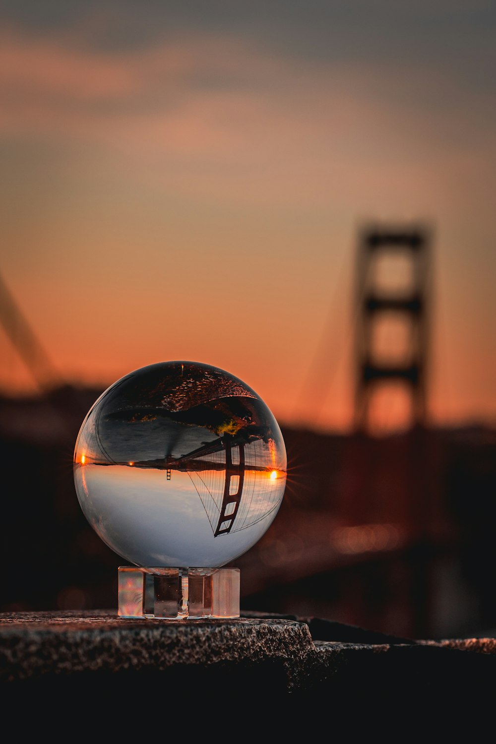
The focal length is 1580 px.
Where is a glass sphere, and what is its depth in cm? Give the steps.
Location: (179, 465)
Edge pixels: (75, 454), (284, 479)
Size in pixels = √((284 - 75)² + (479 - 454)²) = 210 px
True size ≈ 8.1 cm
Distance from the camera = focal length × true size / size in pixels = 1580 × 8.1 / 210 = 60.9 cm
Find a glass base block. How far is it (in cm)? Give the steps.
Location: (178, 592)
Edge pixels: (119, 592), (238, 593)
Size in pixels = √((238 - 119)² + (593 - 592)²) = 119 px
True size ≈ 4.6 cm
Distance from the camera = focal length × true size / size in pixels = 1580 × 4.6 / 119 = 61.1 cm
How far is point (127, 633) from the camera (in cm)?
52.3
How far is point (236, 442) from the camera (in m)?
0.604
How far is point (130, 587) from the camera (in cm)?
60.6
